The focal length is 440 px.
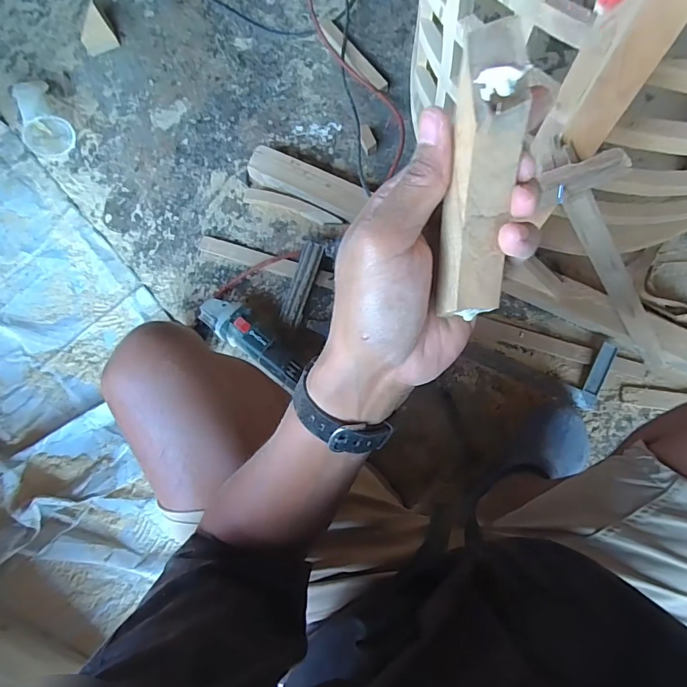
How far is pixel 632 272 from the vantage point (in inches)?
29.85

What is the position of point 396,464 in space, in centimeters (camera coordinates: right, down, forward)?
(9.6, 21.5, 77.5)

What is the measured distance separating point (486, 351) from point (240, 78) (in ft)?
2.419

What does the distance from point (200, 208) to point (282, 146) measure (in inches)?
7.91

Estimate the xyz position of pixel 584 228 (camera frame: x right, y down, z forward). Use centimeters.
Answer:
(28.8, -13.7, 51.4)

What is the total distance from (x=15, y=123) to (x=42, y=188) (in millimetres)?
149

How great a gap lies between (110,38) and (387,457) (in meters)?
0.998

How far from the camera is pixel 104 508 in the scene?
0.781 meters

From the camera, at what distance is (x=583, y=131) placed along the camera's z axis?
0.417m

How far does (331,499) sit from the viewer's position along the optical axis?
0.993 ft

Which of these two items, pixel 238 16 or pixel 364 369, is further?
pixel 238 16

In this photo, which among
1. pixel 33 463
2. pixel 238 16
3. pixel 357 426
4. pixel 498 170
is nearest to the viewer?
pixel 498 170

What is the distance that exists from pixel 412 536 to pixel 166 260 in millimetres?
675

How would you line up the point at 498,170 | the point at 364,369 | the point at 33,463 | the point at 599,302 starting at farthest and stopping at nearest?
the point at 33,463, the point at 599,302, the point at 364,369, the point at 498,170

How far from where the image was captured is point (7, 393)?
0.822m

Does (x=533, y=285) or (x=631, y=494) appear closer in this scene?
(x=631, y=494)

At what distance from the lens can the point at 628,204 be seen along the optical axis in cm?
62.6

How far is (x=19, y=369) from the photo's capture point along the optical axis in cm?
83.5

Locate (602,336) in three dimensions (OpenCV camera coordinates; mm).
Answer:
(455, -12, 754)

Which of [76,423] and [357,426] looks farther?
[76,423]

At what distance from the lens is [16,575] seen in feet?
2.527

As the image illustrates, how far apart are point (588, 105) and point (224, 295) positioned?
63.8cm

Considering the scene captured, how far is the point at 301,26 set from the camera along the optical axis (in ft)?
2.992
